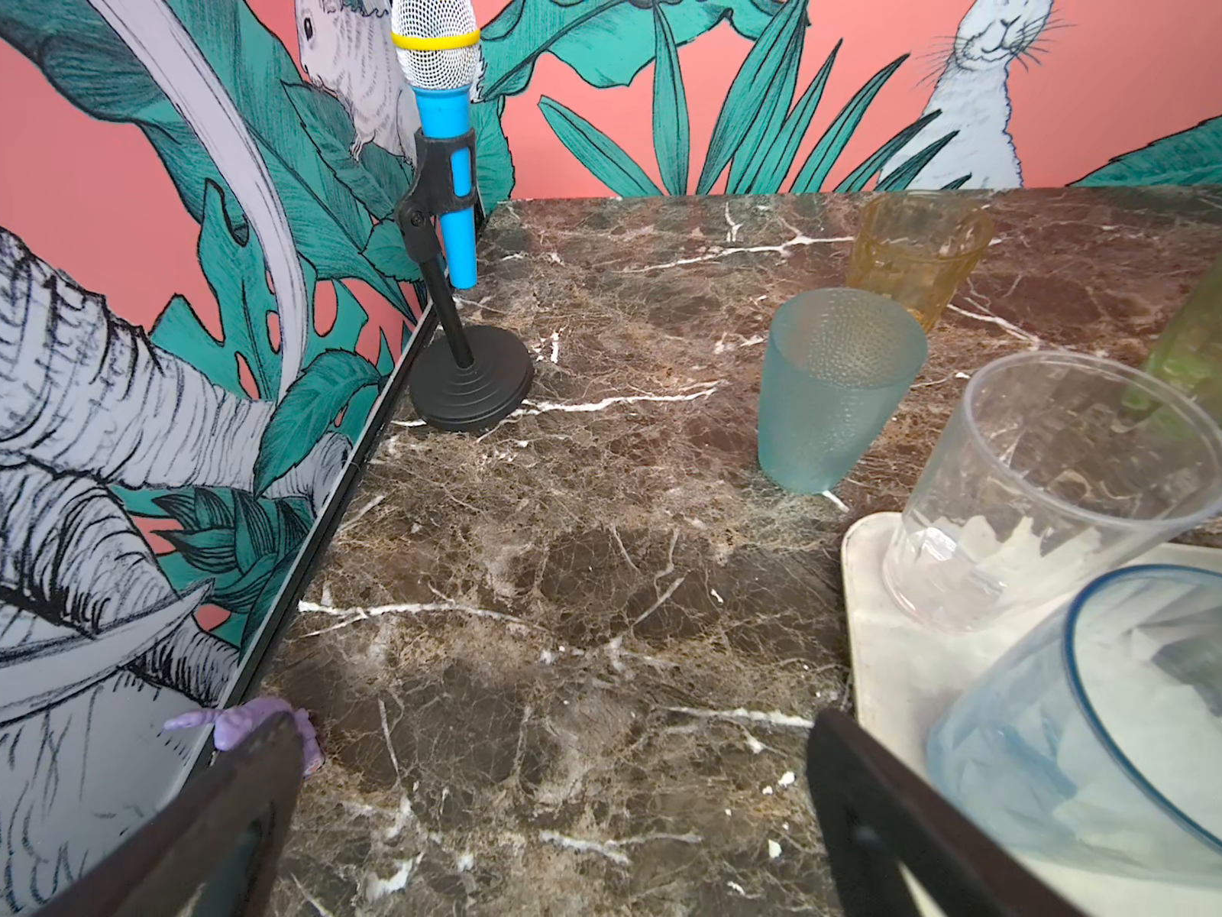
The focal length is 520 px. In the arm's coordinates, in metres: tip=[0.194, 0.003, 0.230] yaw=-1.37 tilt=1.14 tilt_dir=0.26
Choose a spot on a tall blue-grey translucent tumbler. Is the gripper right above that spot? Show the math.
Tall blue-grey translucent tumbler: at (847, 341)
Going straight down, the gripper lands at: (601, 834)
Error right in the picture ≈ 0.159 m
Error up in the picture ≈ 0.199 m
Picture right, in the arm's axes = (cos(yaw), sin(yaw)) = (cos(-1.37), sin(-1.37)) = (0.199, -0.980)
Picture up, in the arm's axes = (-sin(yaw), cos(yaw)) = (0.980, 0.199)
Move = error right × picture right + error up × picture up = 0.159 × (0.199, -0.980) + 0.199 × (0.980, 0.199) = (0.227, -0.116) m
New position = tip + move = (0.194, 0.003) + (0.227, -0.116) = (0.421, -0.113) m
Length of the move = √(0.227² + (-0.116)²) = 0.255 m
Lined up (within 0.02 m)? 0.255 ≥ 0.02, so no
